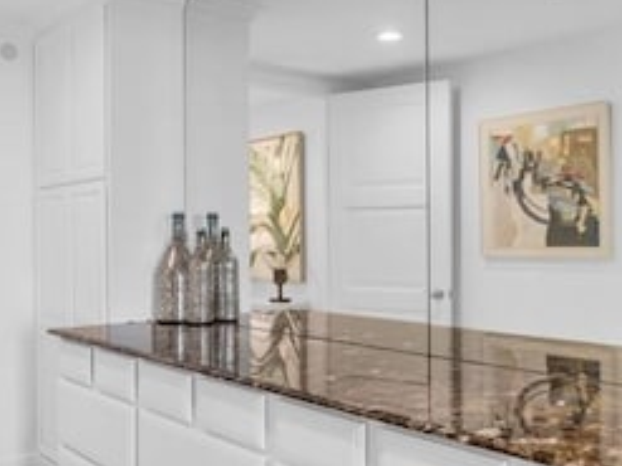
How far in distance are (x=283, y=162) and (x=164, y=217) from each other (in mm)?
976

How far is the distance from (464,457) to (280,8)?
1937mm

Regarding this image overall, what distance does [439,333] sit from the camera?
6.89 ft

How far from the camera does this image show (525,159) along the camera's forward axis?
5.87ft

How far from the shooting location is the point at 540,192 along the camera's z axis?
1.73 meters

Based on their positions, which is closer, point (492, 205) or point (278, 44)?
point (492, 205)

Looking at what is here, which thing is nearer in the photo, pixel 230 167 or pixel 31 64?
pixel 230 167

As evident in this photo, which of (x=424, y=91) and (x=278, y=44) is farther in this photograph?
(x=278, y=44)

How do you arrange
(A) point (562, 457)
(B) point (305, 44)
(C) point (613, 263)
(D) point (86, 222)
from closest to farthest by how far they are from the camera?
(A) point (562, 457)
(C) point (613, 263)
(B) point (305, 44)
(D) point (86, 222)

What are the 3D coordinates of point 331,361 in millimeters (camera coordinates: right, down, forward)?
(56, 351, 2106)

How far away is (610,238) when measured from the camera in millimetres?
1621

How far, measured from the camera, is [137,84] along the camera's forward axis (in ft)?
11.0

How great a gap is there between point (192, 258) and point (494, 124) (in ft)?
5.32

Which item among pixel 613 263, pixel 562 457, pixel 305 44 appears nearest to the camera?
pixel 562 457

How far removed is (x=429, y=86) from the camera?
2116mm

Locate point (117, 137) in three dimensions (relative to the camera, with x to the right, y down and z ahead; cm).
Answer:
(-82, -41, 332)

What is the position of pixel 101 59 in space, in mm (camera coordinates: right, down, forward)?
(-898, -747, 3354)

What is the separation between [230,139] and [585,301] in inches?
67.0

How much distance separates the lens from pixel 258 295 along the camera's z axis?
2.89m

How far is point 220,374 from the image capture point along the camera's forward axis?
202cm

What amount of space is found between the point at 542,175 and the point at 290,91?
1149 millimetres

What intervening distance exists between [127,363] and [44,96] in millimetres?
1864

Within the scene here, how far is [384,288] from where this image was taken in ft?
7.43
